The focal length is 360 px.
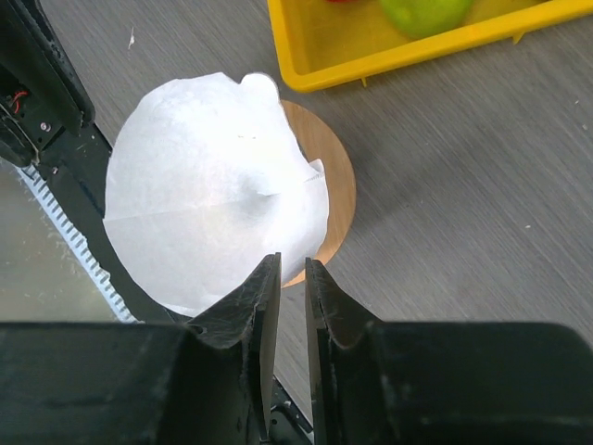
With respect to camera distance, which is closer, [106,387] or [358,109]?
[106,387]

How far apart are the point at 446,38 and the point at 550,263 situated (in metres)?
0.209

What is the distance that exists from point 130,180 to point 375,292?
0.260 metres

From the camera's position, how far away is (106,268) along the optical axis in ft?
1.441

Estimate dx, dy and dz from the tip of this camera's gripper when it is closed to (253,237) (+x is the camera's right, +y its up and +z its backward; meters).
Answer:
(-0.016, 0.011, -0.002)

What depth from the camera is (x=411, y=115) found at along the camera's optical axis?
0.330m

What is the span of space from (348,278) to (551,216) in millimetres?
186

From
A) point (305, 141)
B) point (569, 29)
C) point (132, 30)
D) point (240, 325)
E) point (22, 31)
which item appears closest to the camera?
point (240, 325)

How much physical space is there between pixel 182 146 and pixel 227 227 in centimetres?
3.9

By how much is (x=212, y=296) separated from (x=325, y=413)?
105 mm

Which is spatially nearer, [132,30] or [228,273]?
[228,273]

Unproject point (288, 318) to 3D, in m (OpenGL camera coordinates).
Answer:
(-0.010, -0.101, -0.383)

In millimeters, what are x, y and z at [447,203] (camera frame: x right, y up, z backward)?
(136, 17, -329)

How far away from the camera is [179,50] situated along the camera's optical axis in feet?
1.271

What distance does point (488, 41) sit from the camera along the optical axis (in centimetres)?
26.5

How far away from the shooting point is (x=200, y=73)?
38.3 centimetres

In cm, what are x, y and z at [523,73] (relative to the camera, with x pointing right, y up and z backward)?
(19.1, 12.5, -30.3)

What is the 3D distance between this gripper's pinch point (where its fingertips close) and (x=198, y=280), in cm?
4.4

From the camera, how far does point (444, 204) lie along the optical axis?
0.330 meters

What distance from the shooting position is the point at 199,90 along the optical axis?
0.154 m

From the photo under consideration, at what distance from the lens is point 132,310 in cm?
43.4

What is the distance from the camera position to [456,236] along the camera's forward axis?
0.330 meters

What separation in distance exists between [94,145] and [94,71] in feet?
0.277

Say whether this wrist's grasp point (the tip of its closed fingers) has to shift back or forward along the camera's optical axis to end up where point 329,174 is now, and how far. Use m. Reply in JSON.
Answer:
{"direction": "forward", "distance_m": 0.064}

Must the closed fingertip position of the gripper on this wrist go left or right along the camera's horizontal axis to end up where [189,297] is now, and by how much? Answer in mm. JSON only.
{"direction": "left", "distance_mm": 47}

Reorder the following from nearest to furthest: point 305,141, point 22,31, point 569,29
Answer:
point 22,31 → point 305,141 → point 569,29

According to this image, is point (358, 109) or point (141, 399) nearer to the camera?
point (141, 399)
